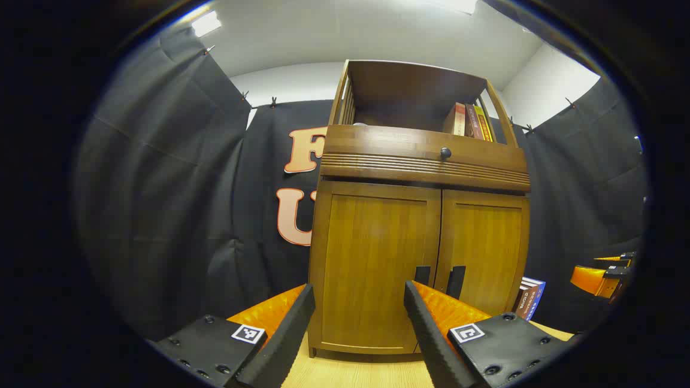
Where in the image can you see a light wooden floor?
(359, 381)

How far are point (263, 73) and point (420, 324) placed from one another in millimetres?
2738

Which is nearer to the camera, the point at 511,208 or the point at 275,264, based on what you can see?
the point at 511,208

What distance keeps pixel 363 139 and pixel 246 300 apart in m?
1.070

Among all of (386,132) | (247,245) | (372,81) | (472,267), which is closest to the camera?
(472,267)

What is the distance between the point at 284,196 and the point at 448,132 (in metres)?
0.857

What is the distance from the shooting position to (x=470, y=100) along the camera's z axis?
2.170 ft

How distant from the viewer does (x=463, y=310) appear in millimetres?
80

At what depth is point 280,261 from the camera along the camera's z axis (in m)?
0.953

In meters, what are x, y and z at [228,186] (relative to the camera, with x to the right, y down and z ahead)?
(-0.615, -0.048, 0.877)

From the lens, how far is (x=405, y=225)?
0.391m

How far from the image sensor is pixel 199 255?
24.73 inches

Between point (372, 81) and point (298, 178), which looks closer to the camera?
point (372, 81)

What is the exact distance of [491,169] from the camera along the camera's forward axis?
0.374 m

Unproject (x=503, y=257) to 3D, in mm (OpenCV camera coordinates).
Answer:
(371, 170, 313)

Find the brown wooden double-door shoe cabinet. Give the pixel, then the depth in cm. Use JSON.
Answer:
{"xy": [418, 220], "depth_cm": 39.0}

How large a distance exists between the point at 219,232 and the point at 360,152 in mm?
807

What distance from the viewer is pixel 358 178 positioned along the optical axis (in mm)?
427

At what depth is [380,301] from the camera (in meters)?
0.361
